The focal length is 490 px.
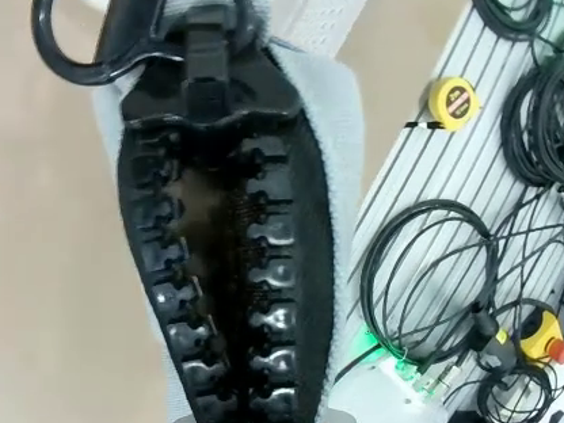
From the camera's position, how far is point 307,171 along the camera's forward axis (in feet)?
0.302

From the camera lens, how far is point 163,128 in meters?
0.089

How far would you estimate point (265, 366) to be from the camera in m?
0.087

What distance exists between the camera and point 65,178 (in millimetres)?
324

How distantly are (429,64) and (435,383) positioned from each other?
451mm

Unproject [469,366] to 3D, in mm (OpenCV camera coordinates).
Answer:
(312, 249, 737)

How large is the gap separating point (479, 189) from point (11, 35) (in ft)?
1.957

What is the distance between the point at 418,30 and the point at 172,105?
0.357m

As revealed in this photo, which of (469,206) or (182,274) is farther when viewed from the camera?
(469,206)

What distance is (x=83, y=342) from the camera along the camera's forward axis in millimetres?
362

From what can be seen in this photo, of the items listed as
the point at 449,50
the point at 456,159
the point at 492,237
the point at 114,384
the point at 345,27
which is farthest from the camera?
the point at 492,237

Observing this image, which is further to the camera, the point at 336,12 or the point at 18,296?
the point at 18,296

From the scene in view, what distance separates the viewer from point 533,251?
2.374 ft

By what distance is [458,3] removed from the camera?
39.7 centimetres

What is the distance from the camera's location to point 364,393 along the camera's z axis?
2.057 feet

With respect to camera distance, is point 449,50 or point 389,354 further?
point 389,354

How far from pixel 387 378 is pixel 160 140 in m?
0.610

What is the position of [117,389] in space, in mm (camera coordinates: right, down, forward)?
(-139, 153, 385)

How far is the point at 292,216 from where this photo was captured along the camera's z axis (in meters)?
0.088

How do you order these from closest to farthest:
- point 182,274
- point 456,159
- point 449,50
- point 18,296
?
point 182,274
point 18,296
point 449,50
point 456,159

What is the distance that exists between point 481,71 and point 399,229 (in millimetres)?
241

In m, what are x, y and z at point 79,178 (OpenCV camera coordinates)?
(-0.143, -0.024, 0.328)

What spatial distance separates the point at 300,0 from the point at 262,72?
27.5cm
